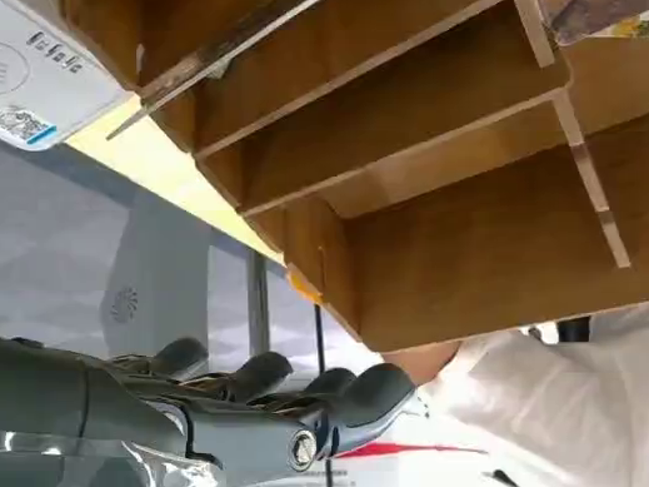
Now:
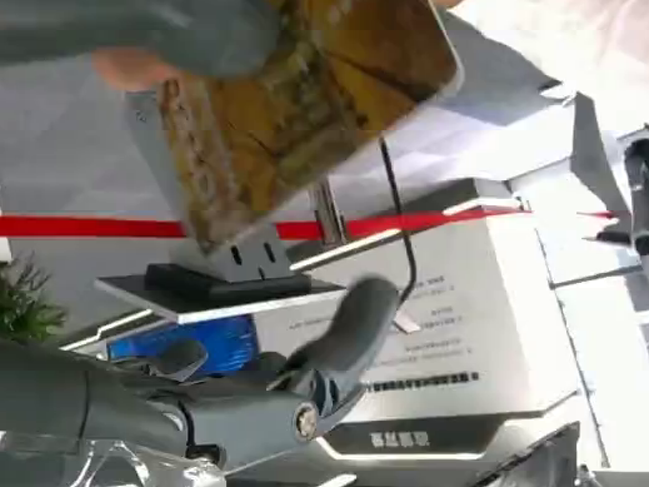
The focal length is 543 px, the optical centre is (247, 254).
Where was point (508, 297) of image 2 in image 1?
out of view
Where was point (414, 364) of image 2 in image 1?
out of view
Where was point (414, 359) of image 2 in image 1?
out of view
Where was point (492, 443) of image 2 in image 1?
out of view
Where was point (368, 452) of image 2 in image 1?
out of view
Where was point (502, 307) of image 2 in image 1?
out of view
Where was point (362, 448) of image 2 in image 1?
out of view
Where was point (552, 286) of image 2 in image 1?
out of view
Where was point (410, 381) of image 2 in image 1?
out of view
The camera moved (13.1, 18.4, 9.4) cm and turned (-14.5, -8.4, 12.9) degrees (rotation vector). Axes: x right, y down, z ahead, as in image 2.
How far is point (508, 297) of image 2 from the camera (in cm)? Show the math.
In image 1: out of view, so can't triangulate
Depth by eye: about 480.3 cm
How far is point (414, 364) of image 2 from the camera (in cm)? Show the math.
In image 1: out of view, so can't triangulate
Depth by eye: about 545.4 cm
